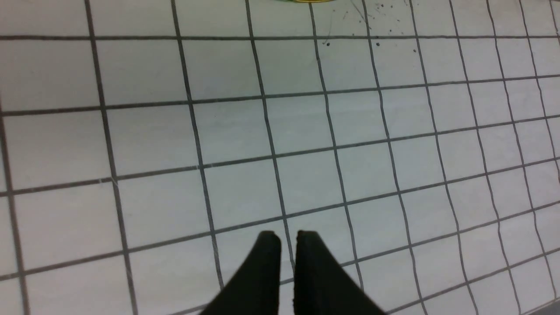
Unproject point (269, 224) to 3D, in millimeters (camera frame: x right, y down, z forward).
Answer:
(-8, 40, 253)

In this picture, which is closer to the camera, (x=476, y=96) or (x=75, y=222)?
(x=75, y=222)

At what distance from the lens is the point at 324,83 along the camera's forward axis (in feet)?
0.928

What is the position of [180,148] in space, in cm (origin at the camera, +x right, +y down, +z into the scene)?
(-6.0, -0.8, 23.4)

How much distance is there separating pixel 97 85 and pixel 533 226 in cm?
37.2

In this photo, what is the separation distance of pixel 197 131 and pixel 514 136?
0.294 meters

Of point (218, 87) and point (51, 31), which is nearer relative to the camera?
point (51, 31)

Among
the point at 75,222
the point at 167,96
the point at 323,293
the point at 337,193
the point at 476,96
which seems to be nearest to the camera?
the point at 323,293

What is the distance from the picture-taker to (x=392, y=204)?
11.67 inches

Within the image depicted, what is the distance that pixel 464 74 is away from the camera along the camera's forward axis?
1.146 ft

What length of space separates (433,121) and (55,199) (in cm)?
27.5

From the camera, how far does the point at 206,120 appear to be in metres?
0.243

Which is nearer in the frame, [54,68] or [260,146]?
[54,68]

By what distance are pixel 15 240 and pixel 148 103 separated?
0.096 metres

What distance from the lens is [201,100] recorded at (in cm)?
24.3

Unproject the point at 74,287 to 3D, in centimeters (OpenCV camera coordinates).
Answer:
(-10.6, 6.4, 20.3)

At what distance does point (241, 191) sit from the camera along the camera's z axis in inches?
9.73

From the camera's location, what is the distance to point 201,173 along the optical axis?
0.238 metres

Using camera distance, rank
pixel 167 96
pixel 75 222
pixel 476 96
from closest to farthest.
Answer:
pixel 75 222 → pixel 167 96 → pixel 476 96

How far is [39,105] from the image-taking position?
0.206 meters

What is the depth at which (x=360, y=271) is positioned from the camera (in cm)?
27.7

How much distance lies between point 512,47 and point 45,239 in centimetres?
41.7

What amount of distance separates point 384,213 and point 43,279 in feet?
0.713
